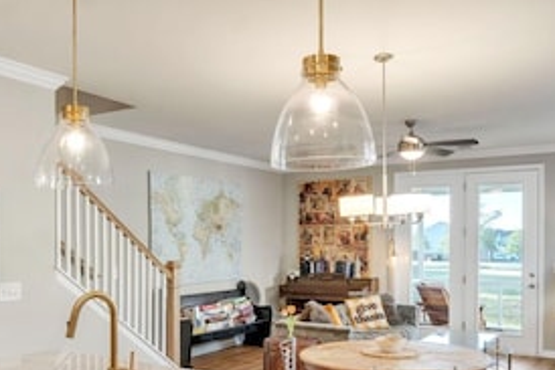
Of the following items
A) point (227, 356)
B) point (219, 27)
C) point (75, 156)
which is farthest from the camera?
point (227, 356)

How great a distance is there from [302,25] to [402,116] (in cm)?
253

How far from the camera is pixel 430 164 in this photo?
7782mm

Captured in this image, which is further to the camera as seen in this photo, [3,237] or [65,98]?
[65,98]

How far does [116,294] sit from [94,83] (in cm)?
165

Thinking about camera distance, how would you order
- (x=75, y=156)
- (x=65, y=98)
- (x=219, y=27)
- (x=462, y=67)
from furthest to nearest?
1. (x=65, y=98)
2. (x=462, y=67)
3. (x=219, y=27)
4. (x=75, y=156)

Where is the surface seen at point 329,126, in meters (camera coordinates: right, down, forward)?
(0.16, -0.18, 1.88)

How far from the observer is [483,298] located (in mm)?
7314

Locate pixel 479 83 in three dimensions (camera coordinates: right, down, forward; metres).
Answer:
(1.49, -0.73, 4.52)

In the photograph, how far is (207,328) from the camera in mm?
6732

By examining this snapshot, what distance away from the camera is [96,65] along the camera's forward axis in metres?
3.95

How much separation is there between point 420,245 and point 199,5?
558cm

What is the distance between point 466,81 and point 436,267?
12.4 ft

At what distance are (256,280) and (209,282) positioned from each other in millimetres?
1118

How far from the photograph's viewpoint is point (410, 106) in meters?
5.20

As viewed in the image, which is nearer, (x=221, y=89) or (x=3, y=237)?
(x=3, y=237)

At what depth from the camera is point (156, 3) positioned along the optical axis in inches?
118

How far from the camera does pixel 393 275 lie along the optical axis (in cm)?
791

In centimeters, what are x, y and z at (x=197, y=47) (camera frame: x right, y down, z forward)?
(-49, -81, 363)

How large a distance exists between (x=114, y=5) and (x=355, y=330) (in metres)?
2.82

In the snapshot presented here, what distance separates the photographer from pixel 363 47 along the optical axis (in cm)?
370

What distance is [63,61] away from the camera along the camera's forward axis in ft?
12.6

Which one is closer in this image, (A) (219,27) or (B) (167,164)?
(A) (219,27)
